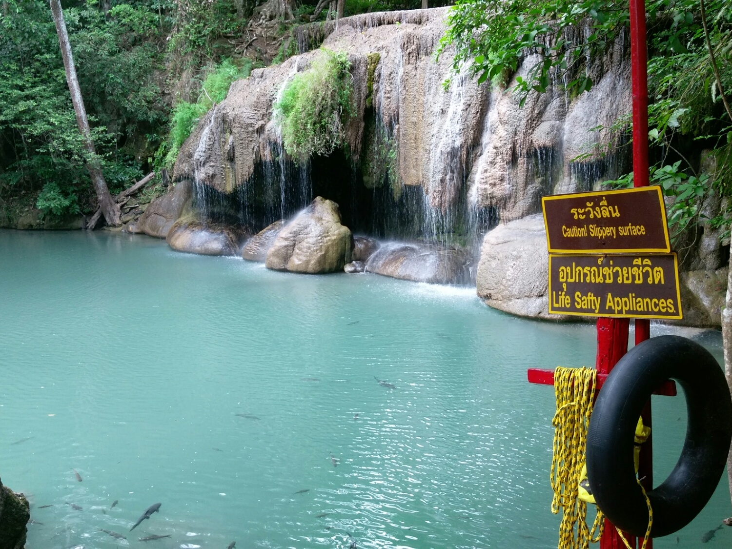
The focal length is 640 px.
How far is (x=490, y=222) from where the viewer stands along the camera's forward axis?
400 inches

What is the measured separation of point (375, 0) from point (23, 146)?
1091 cm

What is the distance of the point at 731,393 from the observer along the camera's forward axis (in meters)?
2.44

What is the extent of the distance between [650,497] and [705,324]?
5.96 meters

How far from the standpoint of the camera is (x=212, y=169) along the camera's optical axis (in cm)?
1401

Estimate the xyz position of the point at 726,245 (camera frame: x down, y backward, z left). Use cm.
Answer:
(-34, -755, -422)

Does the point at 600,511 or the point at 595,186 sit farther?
the point at 595,186

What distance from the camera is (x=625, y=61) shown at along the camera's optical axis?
8.57 meters

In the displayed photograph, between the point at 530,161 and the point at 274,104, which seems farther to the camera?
the point at 274,104

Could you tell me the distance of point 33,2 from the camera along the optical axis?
690 inches

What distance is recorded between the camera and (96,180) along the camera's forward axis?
689 inches

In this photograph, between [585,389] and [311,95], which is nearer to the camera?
[585,389]

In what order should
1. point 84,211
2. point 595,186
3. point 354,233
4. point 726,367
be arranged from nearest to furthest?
1. point 726,367
2. point 595,186
3. point 354,233
4. point 84,211

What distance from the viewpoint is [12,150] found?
18.9m

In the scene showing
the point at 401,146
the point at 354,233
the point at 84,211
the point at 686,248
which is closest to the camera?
the point at 686,248

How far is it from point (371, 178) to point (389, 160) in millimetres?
890

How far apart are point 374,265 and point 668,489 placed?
931 cm

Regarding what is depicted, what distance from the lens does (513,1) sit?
5.28 meters

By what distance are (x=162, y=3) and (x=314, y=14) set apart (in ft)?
16.2

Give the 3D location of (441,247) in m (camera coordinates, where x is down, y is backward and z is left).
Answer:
(-0.47, -11.30, -1.33)

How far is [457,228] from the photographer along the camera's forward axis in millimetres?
10970

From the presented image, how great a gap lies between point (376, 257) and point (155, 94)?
1050cm

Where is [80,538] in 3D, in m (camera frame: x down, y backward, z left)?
(1.41, -3.43, 1.52)
